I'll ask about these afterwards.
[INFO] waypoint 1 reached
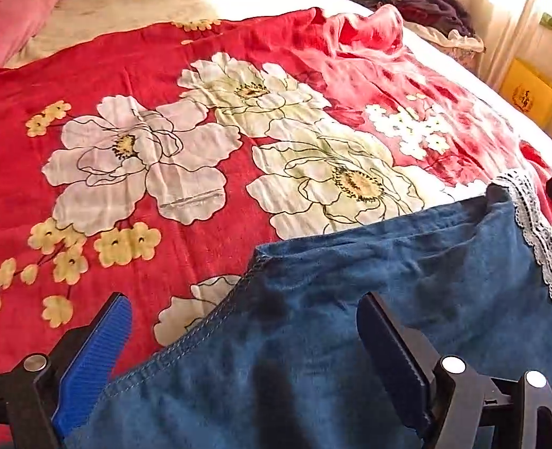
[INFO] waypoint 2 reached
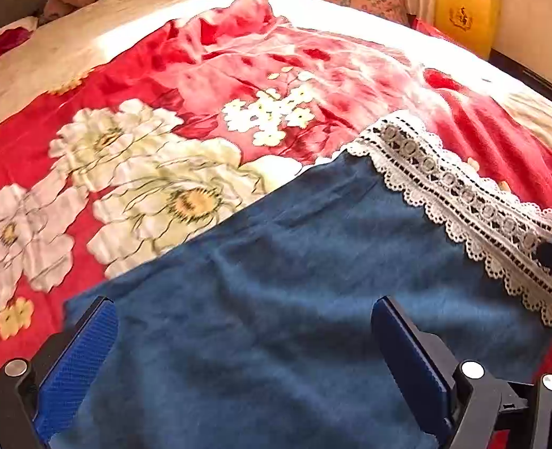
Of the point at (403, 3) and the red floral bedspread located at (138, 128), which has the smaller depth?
The red floral bedspread located at (138, 128).
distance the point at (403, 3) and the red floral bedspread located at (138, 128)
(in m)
1.510 metres.
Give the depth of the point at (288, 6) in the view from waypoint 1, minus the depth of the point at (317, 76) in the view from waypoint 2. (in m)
0.301 metres.
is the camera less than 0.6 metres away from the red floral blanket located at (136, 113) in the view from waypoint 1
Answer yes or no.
Yes.
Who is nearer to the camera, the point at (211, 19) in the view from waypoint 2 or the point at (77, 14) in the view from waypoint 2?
The point at (211, 19) in the view from waypoint 2.
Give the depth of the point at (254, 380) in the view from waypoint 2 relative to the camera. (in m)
0.160 metres.
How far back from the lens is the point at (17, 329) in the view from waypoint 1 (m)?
0.149 metres.
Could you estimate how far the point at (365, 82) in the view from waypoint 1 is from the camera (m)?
0.379 metres.
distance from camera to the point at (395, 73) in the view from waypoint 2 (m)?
0.312 metres.
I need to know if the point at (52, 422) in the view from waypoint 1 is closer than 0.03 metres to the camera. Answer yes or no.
No.
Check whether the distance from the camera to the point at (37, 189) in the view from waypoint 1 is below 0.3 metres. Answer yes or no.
Yes.
